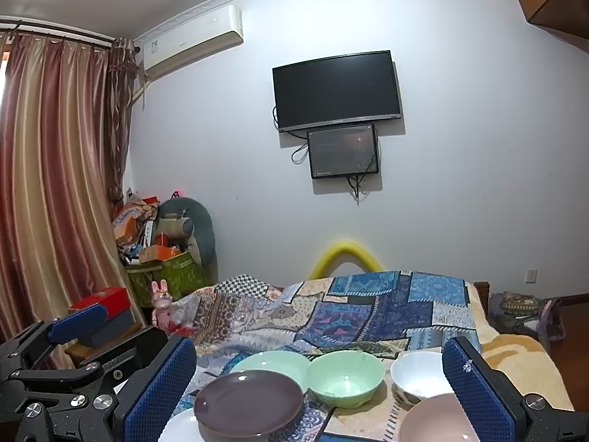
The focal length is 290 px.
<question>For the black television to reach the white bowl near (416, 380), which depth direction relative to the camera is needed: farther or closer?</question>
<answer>closer</answer>
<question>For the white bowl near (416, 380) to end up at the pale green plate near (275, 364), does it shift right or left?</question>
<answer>left</answer>
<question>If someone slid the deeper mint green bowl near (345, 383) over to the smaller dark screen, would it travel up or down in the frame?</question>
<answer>up</answer>
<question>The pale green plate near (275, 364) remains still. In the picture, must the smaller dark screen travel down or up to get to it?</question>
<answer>down</answer>
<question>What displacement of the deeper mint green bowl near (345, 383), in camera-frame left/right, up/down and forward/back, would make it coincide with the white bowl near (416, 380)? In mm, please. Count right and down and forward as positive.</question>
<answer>+134, -9, -29</answer>
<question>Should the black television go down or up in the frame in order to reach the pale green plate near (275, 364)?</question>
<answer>down</answer>
